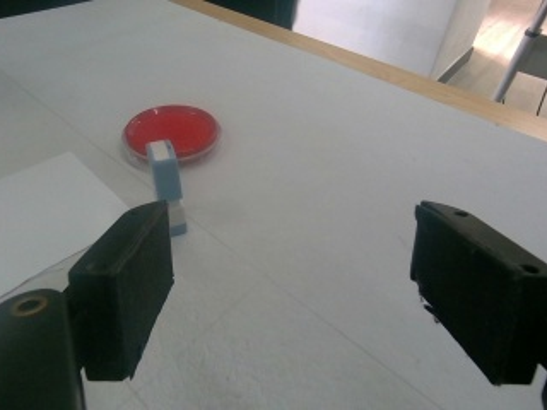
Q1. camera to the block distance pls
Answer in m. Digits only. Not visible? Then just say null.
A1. 0.207

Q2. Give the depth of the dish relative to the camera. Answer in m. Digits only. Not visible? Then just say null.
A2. 0.304

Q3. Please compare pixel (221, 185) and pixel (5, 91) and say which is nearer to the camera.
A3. pixel (221, 185)

